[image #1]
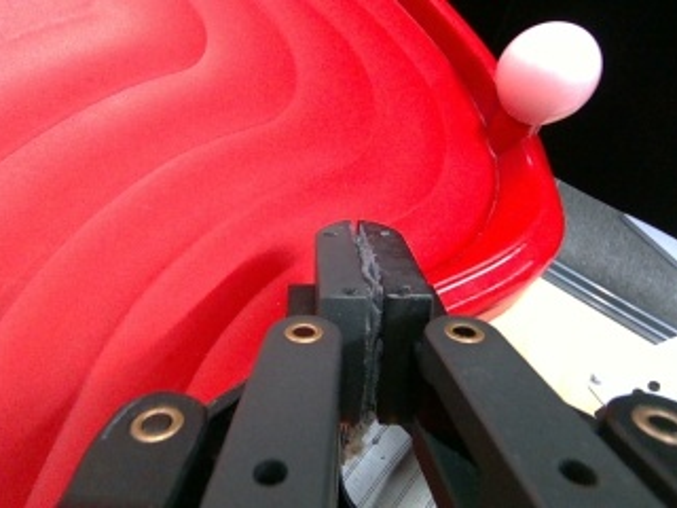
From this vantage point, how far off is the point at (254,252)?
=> Approximately 118 mm.
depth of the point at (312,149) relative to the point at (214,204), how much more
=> Estimated 22 mm.
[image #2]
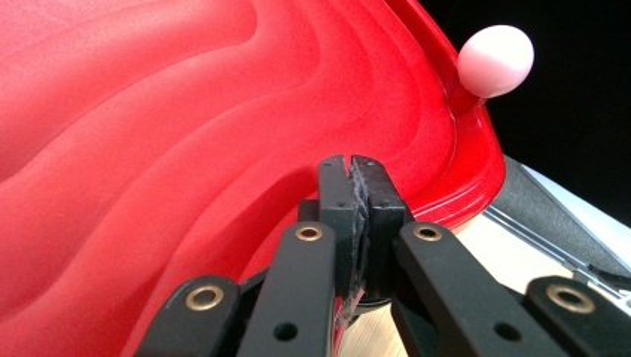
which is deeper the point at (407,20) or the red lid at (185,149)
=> The point at (407,20), I'd say.
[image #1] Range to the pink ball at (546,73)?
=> Around 151 mm.
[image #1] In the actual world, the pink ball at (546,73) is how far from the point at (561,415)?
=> My estimate is 128 mm.
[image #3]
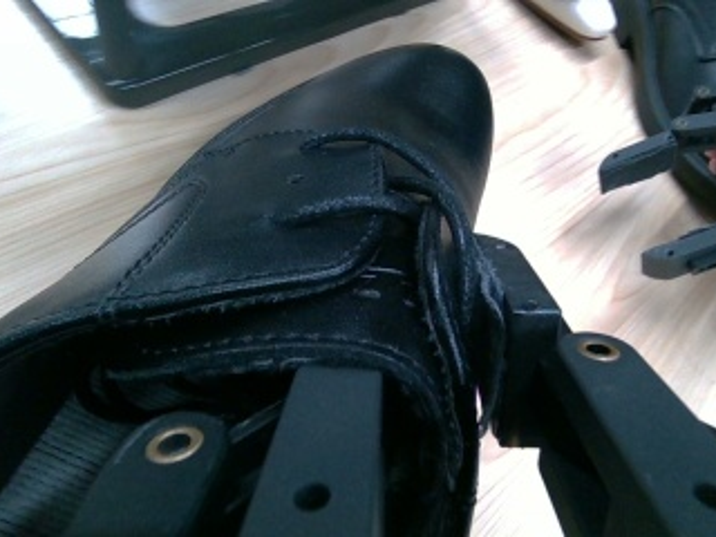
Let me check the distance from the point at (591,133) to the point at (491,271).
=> They're about 296 mm apart.
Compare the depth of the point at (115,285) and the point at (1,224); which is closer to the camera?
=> I'd say the point at (115,285).
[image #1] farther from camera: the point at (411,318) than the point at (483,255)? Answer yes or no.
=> no
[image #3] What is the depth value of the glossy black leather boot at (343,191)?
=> Around 91 mm.
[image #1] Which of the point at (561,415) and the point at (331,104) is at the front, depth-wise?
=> The point at (561,415).
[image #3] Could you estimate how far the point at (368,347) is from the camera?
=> The depth is 71 mm.
